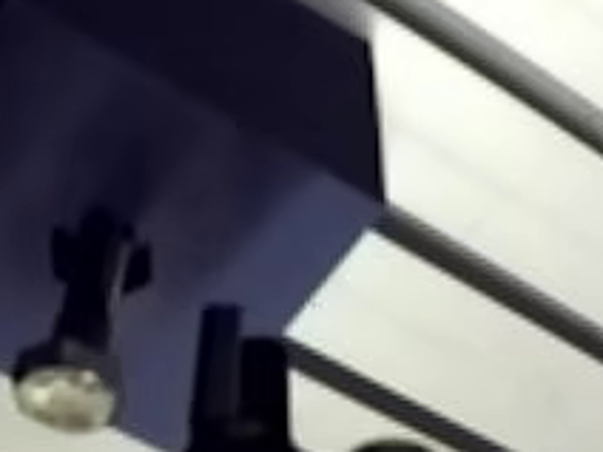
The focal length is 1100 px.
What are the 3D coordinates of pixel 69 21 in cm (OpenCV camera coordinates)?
(-3.8, -3.4, 17.4)

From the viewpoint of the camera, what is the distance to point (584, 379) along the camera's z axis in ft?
0.987

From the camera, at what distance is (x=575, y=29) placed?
0.244 meters

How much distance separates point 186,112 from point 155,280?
1.38 inches

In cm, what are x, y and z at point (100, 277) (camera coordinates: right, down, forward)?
(-3.5, 0.9, 18.7)

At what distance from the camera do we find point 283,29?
0.223 meters

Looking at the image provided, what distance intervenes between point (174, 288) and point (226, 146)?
0.031 metres

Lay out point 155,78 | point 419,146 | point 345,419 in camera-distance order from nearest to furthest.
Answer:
point 155,78 → point 419,146 → point 345,419

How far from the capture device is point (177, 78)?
7.10 inches

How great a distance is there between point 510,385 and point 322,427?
2.18 inches

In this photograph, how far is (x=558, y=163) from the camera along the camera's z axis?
26.3 centimetres

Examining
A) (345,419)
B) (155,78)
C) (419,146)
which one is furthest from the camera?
(345,419)

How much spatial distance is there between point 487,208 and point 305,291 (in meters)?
0.087

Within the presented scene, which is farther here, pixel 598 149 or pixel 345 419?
pixel 345 419

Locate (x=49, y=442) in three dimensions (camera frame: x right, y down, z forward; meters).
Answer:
(-0.076, 0.066, 0.321)

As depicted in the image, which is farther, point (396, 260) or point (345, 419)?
point (345, 419)

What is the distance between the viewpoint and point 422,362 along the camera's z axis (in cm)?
29.9

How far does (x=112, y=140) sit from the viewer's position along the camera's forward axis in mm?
183

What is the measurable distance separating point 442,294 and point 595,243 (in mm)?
43

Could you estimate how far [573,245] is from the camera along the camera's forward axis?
276 millimetres

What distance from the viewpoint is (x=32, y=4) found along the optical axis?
0.562 feet
